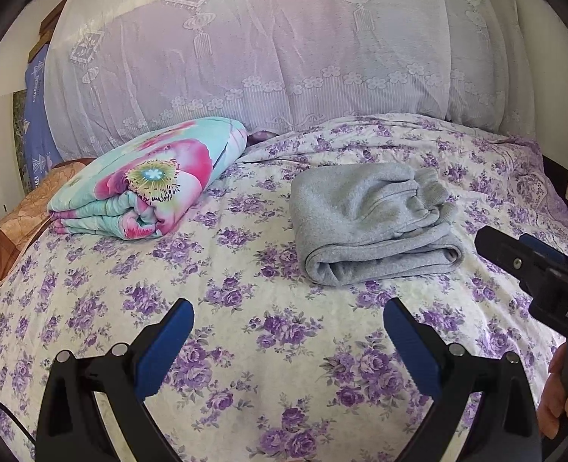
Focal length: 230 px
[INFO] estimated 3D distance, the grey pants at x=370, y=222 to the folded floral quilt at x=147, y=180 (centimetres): 31.2
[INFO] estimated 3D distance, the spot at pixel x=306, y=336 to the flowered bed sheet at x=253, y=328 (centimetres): 5.2
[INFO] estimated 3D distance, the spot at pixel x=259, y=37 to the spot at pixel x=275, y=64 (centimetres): 9.7
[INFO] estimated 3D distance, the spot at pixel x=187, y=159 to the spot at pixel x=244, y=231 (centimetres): 17.4
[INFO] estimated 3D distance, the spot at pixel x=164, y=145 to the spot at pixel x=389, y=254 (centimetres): 44.4
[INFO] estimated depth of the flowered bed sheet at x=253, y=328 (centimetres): 20.9
